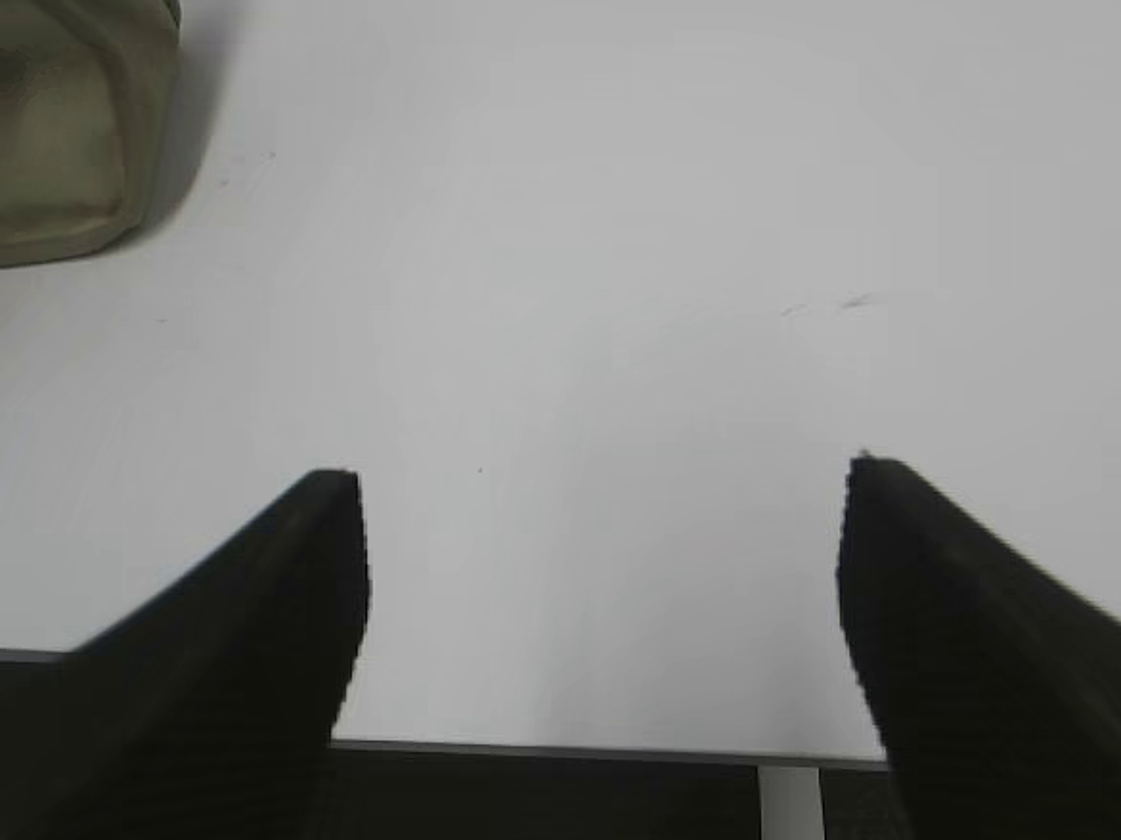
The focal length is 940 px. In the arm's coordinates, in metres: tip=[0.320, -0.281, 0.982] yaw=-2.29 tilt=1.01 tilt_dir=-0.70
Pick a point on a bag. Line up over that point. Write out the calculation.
Bag: at (67, 94)
Spot straight below the gripper: (617, 782)
Error right in the image ≈ -0.206 m
Error up in the image ≈ 0.238 m
Image right, in the arm's axes = (cos(yaw), sin(yaw)) = (cos(-2.29), sin(-2.29)) = (-0.659, -0.752)
Image up, in the arm's axes = (-sin(yaw), cos(yaw)) = (0.752, -0.659)
Move = error right × image right + error up × image up = -0.206 × (-0.659, -0.752) + 0.238 × (0.752, -0.659) = (0.315, -0.002) m
Goal = tip + move = (0.320, -0.281) + (0.315, -0.002) = (0.635, -0.283) m
Length of the move = √(0.315² + (-0.002)²) = 0.315 m
Already lined up (within 0.02 m)? 0.315 ≥ 0.02, so no
